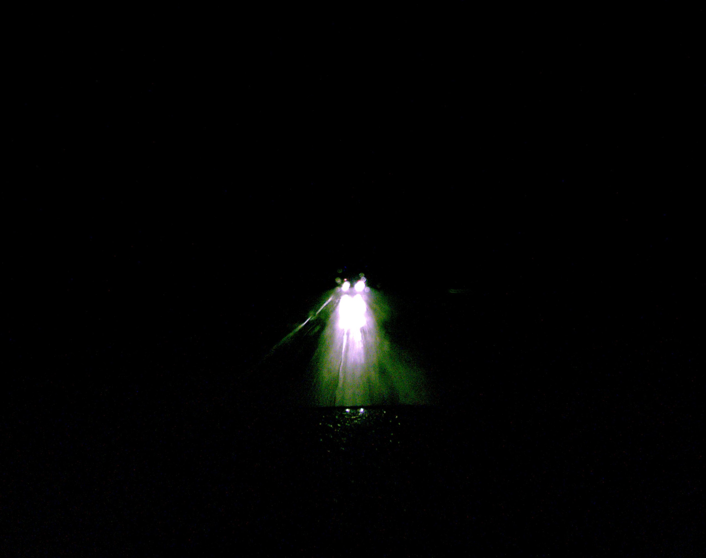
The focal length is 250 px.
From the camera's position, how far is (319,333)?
26.1 feet

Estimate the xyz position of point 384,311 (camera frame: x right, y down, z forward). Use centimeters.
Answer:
(153, 150, 1278)

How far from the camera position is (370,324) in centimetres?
929

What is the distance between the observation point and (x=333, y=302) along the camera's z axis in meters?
18.9

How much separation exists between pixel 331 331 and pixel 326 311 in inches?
208

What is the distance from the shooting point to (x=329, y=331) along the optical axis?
8.18 m

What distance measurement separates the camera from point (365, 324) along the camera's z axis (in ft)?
30.5

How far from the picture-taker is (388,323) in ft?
30.9

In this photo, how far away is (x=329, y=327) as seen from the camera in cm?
897

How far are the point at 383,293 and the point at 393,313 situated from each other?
13959mm

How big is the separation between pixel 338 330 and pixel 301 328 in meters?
1.35

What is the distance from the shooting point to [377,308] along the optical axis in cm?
1407

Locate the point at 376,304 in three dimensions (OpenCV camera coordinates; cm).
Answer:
(139, 148, 1596)

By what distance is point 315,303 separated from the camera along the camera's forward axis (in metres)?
17.1

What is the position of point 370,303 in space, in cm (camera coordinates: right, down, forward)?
(113, 149, 1730)
